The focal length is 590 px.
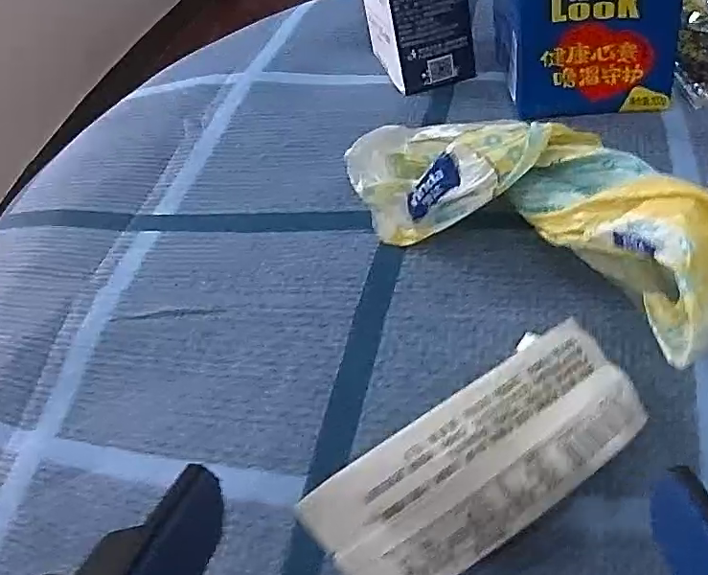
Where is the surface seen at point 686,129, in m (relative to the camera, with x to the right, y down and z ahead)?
(0.140, -0.070, 0.218)

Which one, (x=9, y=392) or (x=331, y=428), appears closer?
(x=331, y=428)

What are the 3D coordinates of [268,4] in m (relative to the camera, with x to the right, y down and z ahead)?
(-0.351, -1.073, 2.058)

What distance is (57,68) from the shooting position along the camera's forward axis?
4.868ft

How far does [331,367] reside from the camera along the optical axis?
0.179m

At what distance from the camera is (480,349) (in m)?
0.172

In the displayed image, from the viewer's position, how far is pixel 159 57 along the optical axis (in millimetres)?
1933

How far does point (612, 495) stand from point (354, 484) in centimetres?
6.6

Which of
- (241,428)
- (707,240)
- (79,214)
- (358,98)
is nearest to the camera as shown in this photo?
(707,240)

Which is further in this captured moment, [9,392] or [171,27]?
[171,27]

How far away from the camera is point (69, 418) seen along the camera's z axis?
184 millimetres

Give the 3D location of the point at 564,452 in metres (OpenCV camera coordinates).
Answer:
(0.049, 0.039, 0.128)

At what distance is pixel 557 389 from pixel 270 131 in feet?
0.612

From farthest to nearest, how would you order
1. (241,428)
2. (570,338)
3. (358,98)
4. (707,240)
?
(358,98) > (241,428) > (570,338) > (707,240)

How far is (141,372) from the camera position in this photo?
0.630 feet

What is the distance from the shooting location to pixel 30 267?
237mm

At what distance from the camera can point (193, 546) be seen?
96mm

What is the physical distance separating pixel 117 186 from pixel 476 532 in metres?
0.222

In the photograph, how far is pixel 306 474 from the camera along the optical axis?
158mm

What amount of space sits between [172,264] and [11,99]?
1478mm

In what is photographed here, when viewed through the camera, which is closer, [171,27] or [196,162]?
[196,162]

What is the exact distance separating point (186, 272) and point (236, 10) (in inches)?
86.45

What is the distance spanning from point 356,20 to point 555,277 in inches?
8.81
